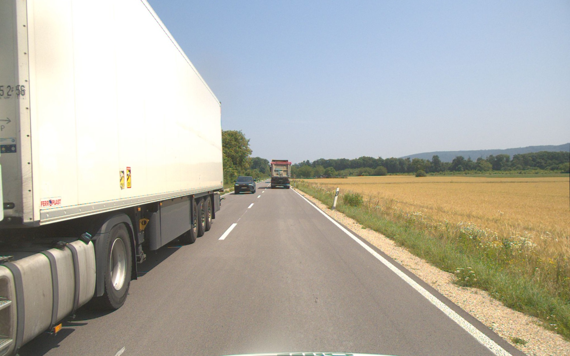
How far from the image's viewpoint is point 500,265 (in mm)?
7916

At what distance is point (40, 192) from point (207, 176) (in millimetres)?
9154

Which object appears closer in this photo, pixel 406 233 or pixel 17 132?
pixel 17 132

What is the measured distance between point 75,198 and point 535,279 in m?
6.86

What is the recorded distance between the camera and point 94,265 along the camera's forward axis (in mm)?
4740

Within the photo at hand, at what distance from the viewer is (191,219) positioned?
34.4 ft

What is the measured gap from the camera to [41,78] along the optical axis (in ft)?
12.6

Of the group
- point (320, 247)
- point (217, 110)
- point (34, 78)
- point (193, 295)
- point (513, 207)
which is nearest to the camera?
point (34, 78)

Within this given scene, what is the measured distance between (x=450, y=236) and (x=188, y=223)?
21.1 ft

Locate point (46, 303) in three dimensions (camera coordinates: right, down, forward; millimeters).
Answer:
(-1938, 979, 3818)

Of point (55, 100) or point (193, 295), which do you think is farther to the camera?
point (193, 295)

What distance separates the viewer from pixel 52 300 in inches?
153

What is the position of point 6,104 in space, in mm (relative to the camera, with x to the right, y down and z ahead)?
(-1957, -465, 3316)

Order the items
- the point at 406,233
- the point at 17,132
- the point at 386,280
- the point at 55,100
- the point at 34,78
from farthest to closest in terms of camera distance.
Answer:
the point at 406,233 → the point at 386,280 → the point at 55,100 → the point at 34,78 → the point at 17,132

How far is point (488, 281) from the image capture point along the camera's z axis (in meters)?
7.20

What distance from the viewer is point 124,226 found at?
5.73 m

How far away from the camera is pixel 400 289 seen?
6659mm

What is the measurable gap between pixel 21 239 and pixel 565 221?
1689 centimetres

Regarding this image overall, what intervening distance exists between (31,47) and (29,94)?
0.37m

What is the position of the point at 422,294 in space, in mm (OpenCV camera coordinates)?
(1782, 1530, 6447)

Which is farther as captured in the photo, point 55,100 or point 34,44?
point 55,100

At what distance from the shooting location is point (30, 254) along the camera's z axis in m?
3.76

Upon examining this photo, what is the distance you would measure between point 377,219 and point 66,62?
42.3ft
